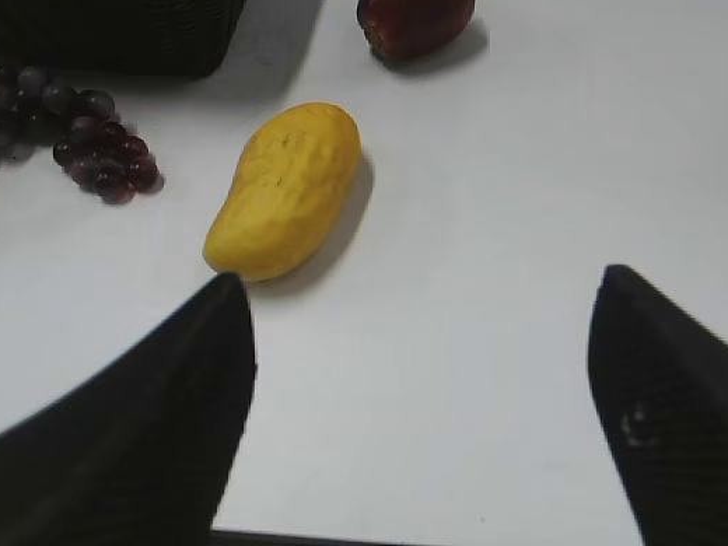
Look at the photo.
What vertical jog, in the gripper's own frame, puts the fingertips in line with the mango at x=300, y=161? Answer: 6.6 cm down
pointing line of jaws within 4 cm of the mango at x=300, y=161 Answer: No
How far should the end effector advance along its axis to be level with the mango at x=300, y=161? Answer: 23.8 cm
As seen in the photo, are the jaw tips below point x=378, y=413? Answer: No
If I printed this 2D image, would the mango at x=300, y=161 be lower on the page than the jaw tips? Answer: No
